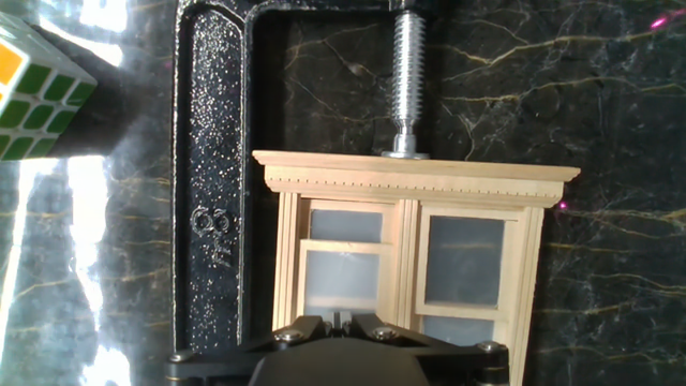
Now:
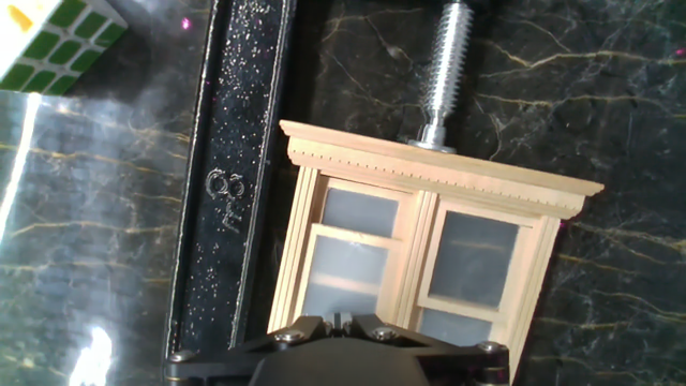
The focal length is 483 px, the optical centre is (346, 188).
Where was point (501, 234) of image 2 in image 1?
[488, 231]
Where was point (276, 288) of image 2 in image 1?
[273, 315]
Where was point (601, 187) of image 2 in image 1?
[578, 170]
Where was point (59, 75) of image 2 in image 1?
[37, 139]
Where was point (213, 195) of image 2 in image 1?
[200, 233]
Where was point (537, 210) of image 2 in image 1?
[519, 203]
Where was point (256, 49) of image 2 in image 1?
[222, 86]
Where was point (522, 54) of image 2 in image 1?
[481, 52]
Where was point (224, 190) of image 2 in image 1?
[210, 226]
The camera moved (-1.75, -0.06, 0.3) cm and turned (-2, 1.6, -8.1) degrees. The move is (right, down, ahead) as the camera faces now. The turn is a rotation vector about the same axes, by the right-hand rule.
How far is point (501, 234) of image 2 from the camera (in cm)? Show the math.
Same point in image 1: (488, 231)
Lens distortion: small
Corrected for the turn = (488, 231) rotated by (2, -1.6, 8.1) degrees = (467, 232)
Shift in x = 467 - 501 = -34 px
Pixels from centre = 467 - 346 = 121 px
Depth = (focal length * move right - pixels from centre * move ahead) / shift = (483 * (-1.75) - 121 * 0.3) / (-34) = (-845.25 - 36.3) / (-34) = -881.55 / (-34) = 25.9 cm
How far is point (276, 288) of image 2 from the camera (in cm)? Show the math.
Same point in image 1: (273, 315)
Lens distortion: small
Corrected for the turn = (273, 315) rotated by (2, -1.6, 8.1) degrees = (244, 285)
Shift in x = 244 - 276 = -32 px
Pixels from centre = 244 - 346 = -102 px
Depth = (focal length * move right - pixels from centre * move ahead) / shift = (483 * (-1.75) - (-102) * 0.3) / (-32) = (-845.25 - (-30.6)) / (-32) = -814.65 / (-32) = 25.5 cm
